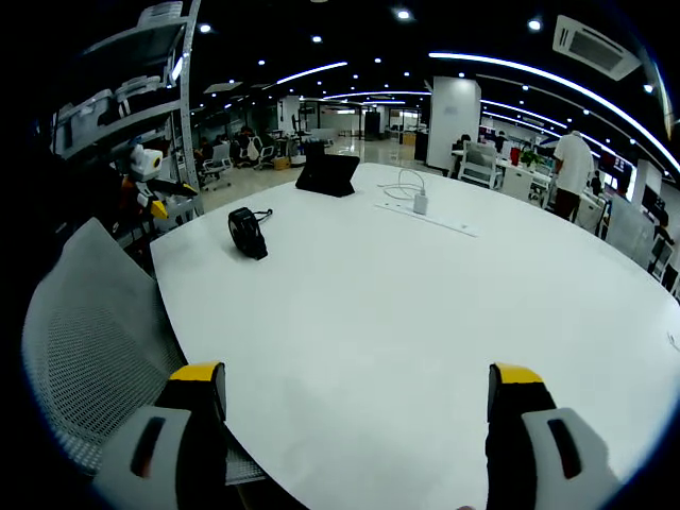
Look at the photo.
Of pixel (390, 279) and pixel (350, 67), the more remote from the camera is pixel (350, 67).
Measured from the camera, pixel (440, 393) is 202 mm away.
In this photo, of pixel (321, 96) and pixel (307, 333), the one closer to the camera is pixel (307, 333).
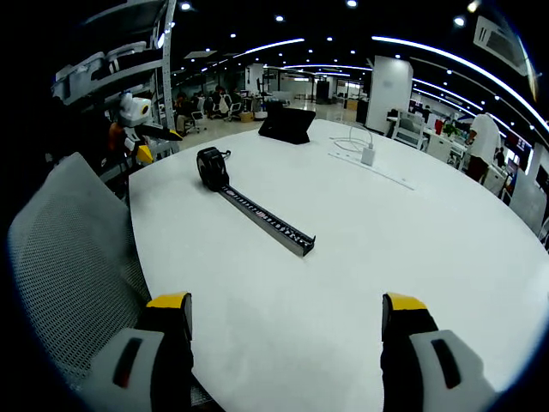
Of pixel (256, 254) and pixel (232, 350), the more remote from the camera is pixel (256, 254).
Measured from the camera, pixel (382, 152) is 649 mm away.
In this photo, of pixel (419, 132) and pixel (422, 154), the one closer to the camera is pixel (422, 154).
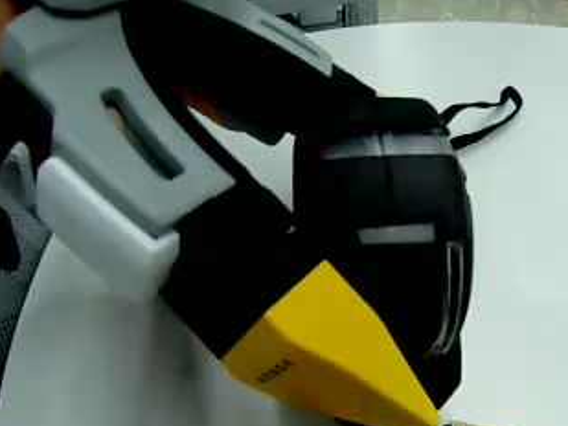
Of pixel (83, 404) and pixel (379, 164), the more remote from the camera is pixel (83, 404).
Measured from the camera, pixel (388, 156) is 87 mm away.
In this photo, of pixel (359, 166) and pixel (488, 300), the one closer to the camera is pixel (359, 166).
